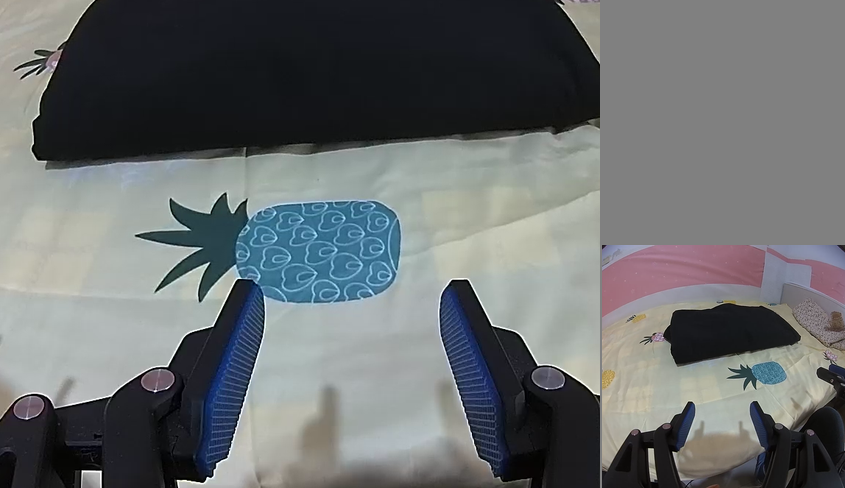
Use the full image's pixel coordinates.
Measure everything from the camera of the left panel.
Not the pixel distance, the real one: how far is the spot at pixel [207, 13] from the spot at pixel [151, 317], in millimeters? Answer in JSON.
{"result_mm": 272}

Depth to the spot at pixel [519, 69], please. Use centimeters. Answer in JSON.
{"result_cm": 32.5}

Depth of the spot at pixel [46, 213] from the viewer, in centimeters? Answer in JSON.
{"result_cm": 32.1}

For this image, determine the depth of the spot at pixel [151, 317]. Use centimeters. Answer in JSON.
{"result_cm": 25.9}

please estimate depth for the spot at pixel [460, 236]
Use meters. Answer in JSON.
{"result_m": 0.283}

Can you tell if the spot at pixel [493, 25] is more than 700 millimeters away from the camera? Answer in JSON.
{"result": false}

